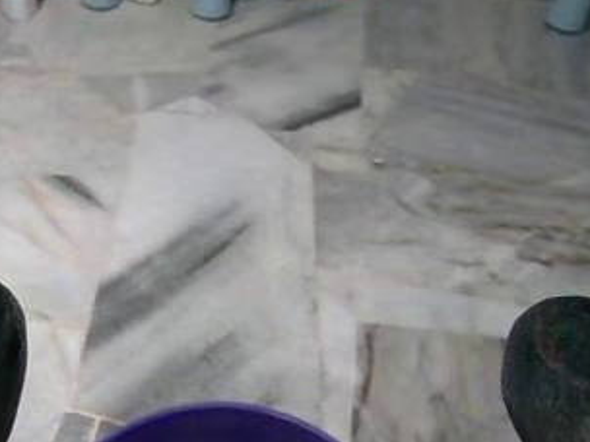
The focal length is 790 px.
Check whether the distance from the camera to the surface at (x=348, y=171) exceeds 0.94 m. Reply YES or NO. YES
Check whether the distance from the camera to the surface at (x=284, y=278) exceeds 2 m. Reply YES or NO. NO
Check whether the distance from the camera to the surface at (x=94, y=154) exceeds 2 m. Reply YES or NO. NO
Check whether the distance from the camera to the surface at (x=99, y=111) exceeds 1.8 m. Reply YES or NO. NO
Check whether the distance from the camera to the surface at (x=363, y=400) exceeds 0.7 m. Reply YES or NO. YES
Check whether the distance from the camera to the surface at (x=243, y=218) exceeds 0.9 m. Reply YES or NO. YES
How far from the camera would you say the surface at (x=373, y=309) is? Roughly is fine. 1.2 m
Measure how far the surface at (x=373, y=309) and the surface at (x=99, y=111) are from each other. Roughly is fine. 0.6 m
